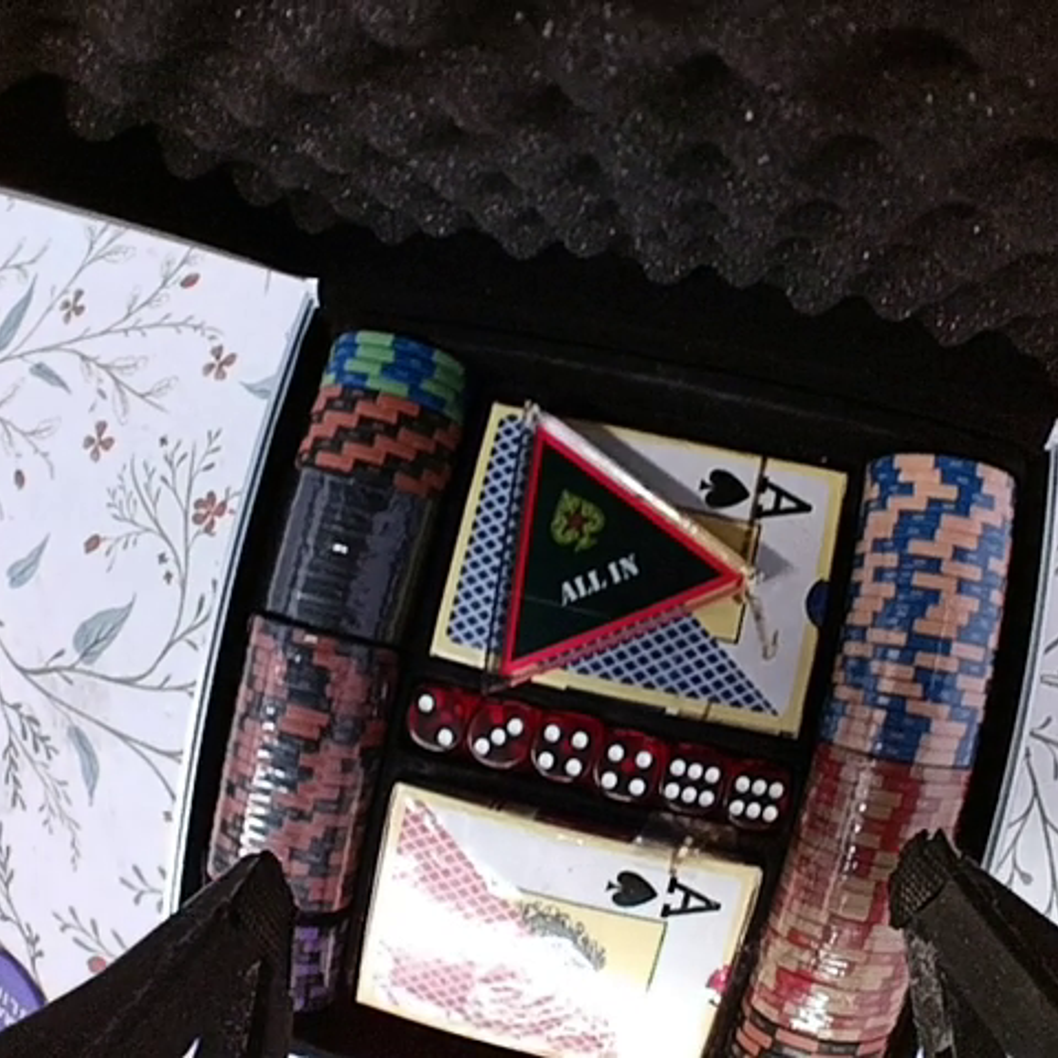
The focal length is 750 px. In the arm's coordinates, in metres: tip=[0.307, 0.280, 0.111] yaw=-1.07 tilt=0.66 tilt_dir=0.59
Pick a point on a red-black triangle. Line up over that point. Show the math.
Red-black triangle: at (609, 563)
Where the gripper would land: (618, 814)
Offset right in the image ≈ 0.000 m
Offset up in the image ≈ 0.059 m
Image right, in the arm's axes = (cos(yaw), sin(yaw)) = (cos(-1.07), sin(-1.07)) = (0.480, -0.877)
Image up, in the arm's axes = (-sin(yaw), cos(yaw)) = (0.877, 0.480)
Move = offset right * image right + offset up * image up = 0.000 * (0.480, -0.877) + 0.059 * (0.877, 0.480) = (0.052, 0.028) m
Target = tip + move = (0.307, 0.280) + (0.052, 0.028) = (0.359, 0.308) m
Distance to move = sqrt(0.052^2 + 0.028^2) = 0.059 m
Lined up already (within 0.02 m)? 0.059 >= 0.02, so no
